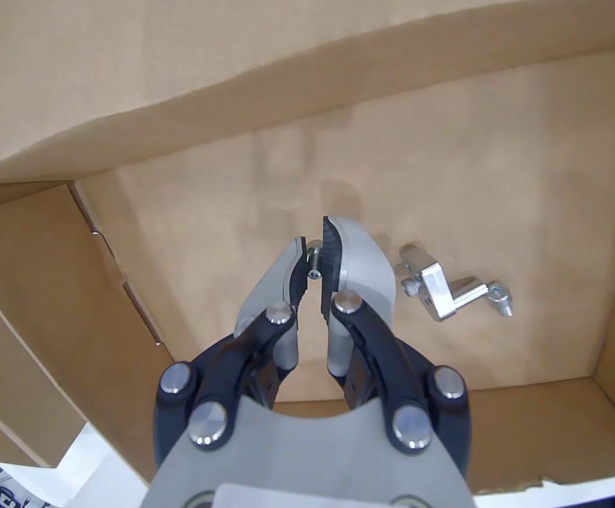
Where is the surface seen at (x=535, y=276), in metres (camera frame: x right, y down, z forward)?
(0.127, 0.012, 0.149)

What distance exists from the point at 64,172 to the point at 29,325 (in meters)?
0.076

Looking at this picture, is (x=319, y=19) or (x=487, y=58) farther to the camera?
(x=487, y=58)

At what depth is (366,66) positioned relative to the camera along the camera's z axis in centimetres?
7.9

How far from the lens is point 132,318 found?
0.185 m

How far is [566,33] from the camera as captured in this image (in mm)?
76

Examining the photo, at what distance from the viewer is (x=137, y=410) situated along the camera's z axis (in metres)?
0.179

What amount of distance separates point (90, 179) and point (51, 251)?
0.149 ft

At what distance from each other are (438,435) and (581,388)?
7.80 inches

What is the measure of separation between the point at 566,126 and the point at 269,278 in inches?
5.74

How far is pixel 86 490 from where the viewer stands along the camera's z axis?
232 mm

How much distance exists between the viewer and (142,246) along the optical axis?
0.555 ft

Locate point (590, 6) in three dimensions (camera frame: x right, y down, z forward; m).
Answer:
(0.071, -0.061, 0.057)

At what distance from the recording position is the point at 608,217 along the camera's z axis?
130mm

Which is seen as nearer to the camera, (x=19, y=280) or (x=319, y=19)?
(x=319, y=19)

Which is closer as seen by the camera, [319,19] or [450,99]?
[319,19]

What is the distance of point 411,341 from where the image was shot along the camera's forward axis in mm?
179

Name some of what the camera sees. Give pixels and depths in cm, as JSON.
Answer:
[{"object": "metal bracket", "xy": [442, 289], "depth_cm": 13.5}, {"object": "small screw", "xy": [314, 268], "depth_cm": 11.9}]
